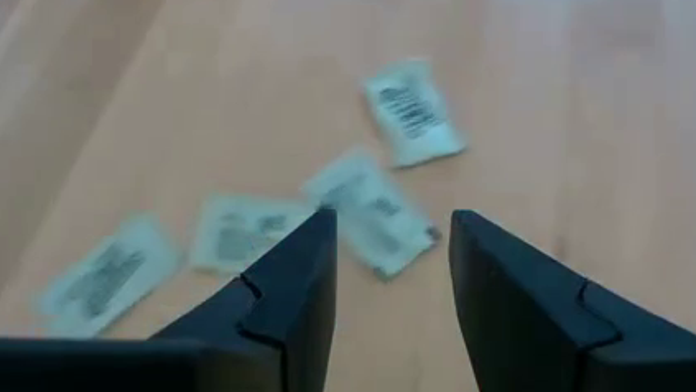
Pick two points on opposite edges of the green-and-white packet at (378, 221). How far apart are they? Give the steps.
True size ≈ 6.1 cm
Edge pixels: (331, 164), (412, 261)
Size in the image = sqrt((412 - 331)^2 + (261 - 164)^2) = 126 px
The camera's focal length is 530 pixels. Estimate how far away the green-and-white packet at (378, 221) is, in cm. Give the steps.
Distance from the camera = focal length * true size / size in the image = 530 * 6.1 / 126 = 25.7 cm
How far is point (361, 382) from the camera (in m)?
0.21
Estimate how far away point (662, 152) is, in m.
0.26
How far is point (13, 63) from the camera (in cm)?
30.9
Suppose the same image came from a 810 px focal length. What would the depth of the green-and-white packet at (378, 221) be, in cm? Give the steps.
Distance from the camera = focal length * true size / size in the image = 810 * 6.1 / 126 = 39.2 cm
